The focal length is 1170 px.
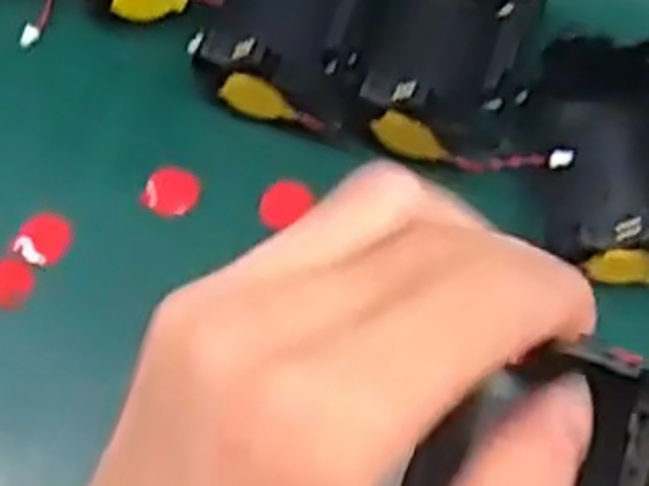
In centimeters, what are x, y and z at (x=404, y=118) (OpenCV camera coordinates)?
(2.4, -3.8, 35.4)

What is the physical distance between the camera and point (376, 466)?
0.193 metres

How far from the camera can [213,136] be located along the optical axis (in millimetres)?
370

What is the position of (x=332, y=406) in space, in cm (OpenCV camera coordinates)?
(0.1, 2.6, 18.9)

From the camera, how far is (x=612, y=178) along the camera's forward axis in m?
0.359

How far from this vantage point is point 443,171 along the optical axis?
366 mm

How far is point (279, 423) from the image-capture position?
0.187 metres

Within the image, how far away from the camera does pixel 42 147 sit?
1.206 ft

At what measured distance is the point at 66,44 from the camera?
38.4cm

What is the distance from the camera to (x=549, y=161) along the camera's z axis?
0.358 meters

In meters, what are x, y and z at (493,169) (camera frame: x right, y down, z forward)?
(0.052, -0.023, 0.365)

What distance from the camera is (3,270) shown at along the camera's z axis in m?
0.351
